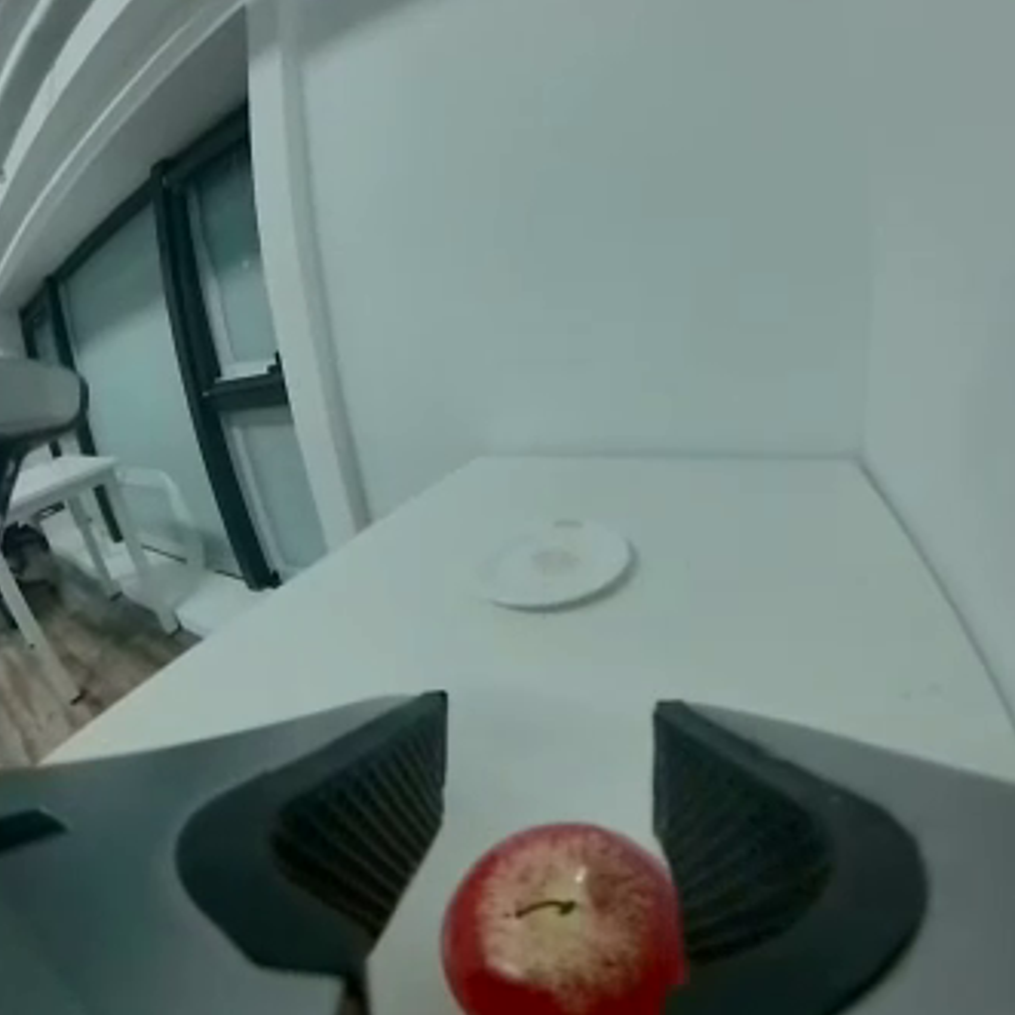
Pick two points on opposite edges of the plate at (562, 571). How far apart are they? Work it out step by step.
Real size ≈ 14.3 cm
Edge pixels: (479, 581), (632, 551)
Size in the image = √((632 − 479)² + (581 − 551)²) = 156 px
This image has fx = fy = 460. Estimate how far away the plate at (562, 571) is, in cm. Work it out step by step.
Distance from the camera = focal length × real size ÷ size in the image = 460 × 14.3 ÷ 156 = 42.2 cm
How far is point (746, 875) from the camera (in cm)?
6.7
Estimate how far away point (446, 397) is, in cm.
80.4
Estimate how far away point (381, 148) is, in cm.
68.4
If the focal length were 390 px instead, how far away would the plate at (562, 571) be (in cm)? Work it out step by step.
Distance from the camera = focal length × real size ÷ size in the image = 390 × 14.3 ÷ 156 = 35.8 cm
